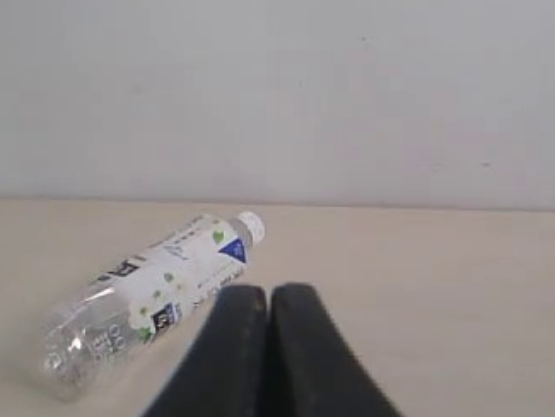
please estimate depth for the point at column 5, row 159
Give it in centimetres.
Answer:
about 90.6 cm
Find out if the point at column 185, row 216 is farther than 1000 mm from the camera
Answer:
no
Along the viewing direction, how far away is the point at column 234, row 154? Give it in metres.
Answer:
about 0.813 m
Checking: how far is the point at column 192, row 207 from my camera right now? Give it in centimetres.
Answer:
about 85.5 cm
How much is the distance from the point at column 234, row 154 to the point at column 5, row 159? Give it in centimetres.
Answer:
about 26.8 cm
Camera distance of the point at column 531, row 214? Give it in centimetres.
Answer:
about 74.1 cm
